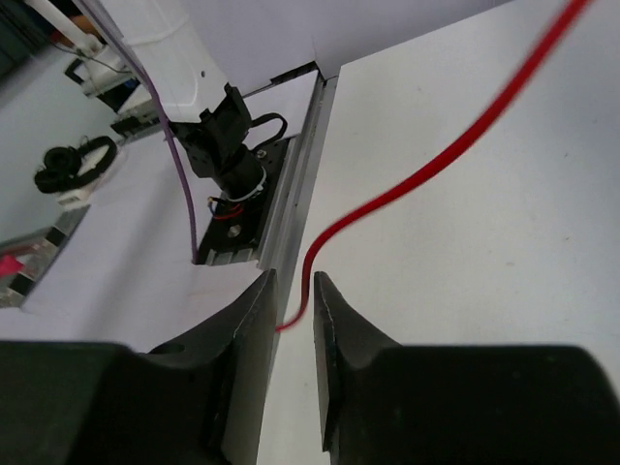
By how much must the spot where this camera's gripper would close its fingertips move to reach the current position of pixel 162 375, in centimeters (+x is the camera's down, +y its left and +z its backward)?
(-0.1, 1.1, 10.6)

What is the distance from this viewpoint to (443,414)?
3.0cm

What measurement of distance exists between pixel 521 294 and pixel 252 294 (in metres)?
0.244

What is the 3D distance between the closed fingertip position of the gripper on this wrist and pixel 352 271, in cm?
22.5

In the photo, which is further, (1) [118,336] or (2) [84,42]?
(2) [84,42]

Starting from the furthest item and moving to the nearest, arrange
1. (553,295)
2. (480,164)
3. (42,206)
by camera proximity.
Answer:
1. (42,206)
2. (480,164)
3. (553,295)

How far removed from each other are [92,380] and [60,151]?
0.987 metres

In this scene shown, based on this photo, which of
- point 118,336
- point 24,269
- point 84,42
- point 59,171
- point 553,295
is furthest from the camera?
point 84,42

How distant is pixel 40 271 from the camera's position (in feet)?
2.253

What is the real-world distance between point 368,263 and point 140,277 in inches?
13.33

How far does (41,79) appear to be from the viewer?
2.030 metres

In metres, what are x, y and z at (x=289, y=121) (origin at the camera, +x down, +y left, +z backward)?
(-0.190, 0.034, -0.616)

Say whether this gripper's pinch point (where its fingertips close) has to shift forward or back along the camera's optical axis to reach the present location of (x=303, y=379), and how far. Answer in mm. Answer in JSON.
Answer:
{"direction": "forward", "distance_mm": 170}

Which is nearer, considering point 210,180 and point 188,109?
point 188,109

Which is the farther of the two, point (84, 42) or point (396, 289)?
point (84, 42)

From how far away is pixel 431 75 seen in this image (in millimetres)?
521

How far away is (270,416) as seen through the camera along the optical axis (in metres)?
0.312

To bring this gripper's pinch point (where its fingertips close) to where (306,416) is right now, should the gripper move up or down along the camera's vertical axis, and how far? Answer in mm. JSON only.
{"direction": "down", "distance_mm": 124}

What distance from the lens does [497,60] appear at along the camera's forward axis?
474 millimetres

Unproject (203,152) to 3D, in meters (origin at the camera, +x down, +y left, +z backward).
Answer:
(-0.097, 0.121, -0.429)

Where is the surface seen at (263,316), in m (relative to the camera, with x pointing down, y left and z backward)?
(0.022, 0.013, -0.106)

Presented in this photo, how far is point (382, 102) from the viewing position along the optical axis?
533mm

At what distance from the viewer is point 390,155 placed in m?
0.453

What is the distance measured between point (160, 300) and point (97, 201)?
0.433 m

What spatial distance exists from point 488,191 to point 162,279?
40.8cm

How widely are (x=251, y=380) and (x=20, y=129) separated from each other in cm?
238.3

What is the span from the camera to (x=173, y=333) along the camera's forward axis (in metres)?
0.428
